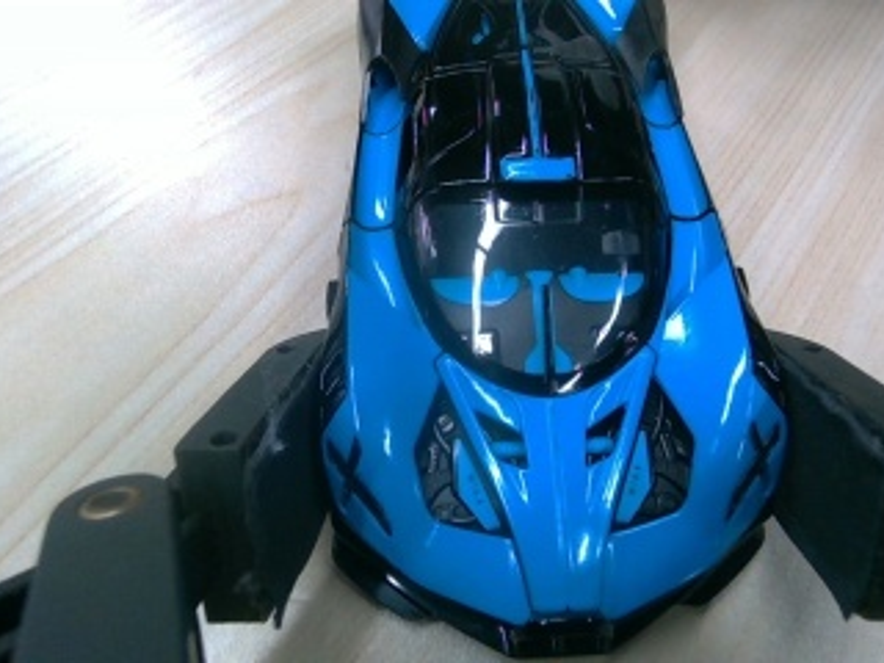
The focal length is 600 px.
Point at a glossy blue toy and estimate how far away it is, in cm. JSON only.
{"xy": [553, 418], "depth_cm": 7.6}
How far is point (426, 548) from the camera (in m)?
0.072
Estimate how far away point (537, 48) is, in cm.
9.6
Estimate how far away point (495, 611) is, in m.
0.070
